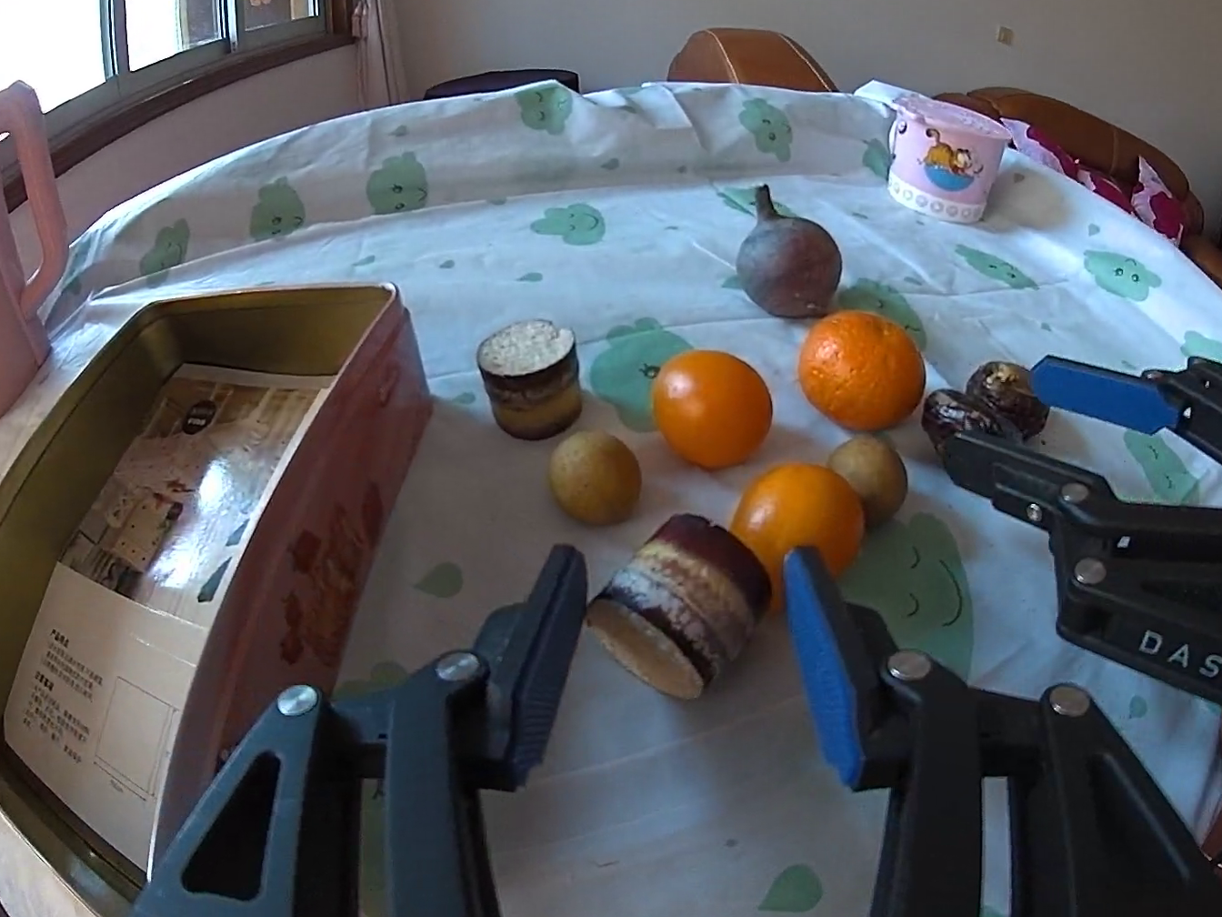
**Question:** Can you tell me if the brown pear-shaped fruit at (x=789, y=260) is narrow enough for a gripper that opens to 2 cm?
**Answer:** nope

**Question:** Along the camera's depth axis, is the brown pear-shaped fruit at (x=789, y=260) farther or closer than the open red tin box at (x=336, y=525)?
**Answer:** farther

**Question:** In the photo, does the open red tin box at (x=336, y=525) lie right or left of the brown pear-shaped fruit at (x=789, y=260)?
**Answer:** left

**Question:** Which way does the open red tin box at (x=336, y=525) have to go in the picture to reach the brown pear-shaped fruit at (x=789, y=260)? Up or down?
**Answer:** up

